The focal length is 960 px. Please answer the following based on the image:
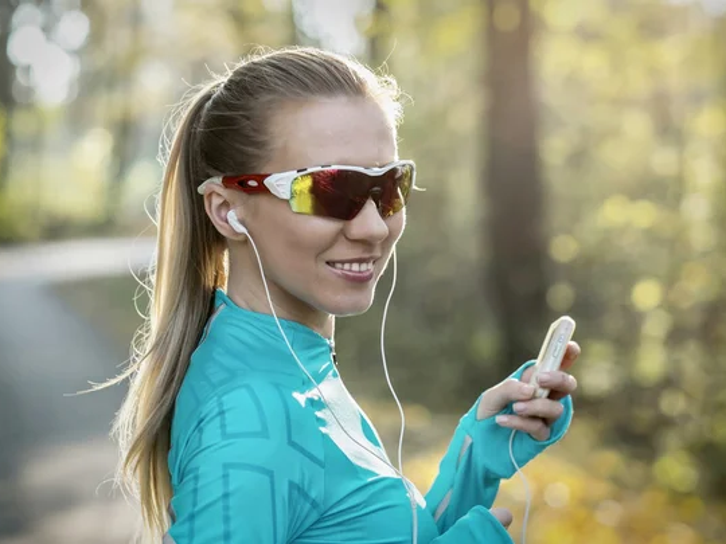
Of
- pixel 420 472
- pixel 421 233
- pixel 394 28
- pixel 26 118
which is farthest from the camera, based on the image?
pixel 26 118

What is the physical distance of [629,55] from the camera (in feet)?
46.4

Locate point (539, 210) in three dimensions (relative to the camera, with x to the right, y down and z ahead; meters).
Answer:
(2.06, -0.72, 11.19)

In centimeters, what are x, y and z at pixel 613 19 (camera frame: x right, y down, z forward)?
(355, -358, 1362)

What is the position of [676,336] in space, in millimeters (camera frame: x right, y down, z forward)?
(4254, 875, 13022)

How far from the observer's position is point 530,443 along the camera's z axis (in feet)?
7.85

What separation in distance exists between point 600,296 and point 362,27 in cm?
511

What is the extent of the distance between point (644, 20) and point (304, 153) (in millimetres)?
13285

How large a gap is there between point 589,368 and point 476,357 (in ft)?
4.87

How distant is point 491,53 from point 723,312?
493 centimetres

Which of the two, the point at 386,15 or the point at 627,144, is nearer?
the point at 386,15

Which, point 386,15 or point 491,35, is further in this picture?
point 386,15

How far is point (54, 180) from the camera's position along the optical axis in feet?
161

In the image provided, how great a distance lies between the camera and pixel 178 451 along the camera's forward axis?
195 cm

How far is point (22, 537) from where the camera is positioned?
615 cm

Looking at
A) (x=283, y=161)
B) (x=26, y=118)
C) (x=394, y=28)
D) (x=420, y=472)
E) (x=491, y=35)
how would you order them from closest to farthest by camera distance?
1. (x=283, y=161)
2. (x=420, y=472)
3. (x=491, y=35)
4. (x=394, y=28)
5. (x=26, y=118)

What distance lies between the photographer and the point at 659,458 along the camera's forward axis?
33.9 feet

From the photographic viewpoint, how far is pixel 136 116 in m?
36.9

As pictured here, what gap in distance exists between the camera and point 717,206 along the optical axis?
1235 centimetres

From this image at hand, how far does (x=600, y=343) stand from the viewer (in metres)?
13.3

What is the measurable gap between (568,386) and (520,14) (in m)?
9.37

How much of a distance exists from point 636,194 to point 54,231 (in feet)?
88.5

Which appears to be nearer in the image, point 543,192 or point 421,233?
point 543,192
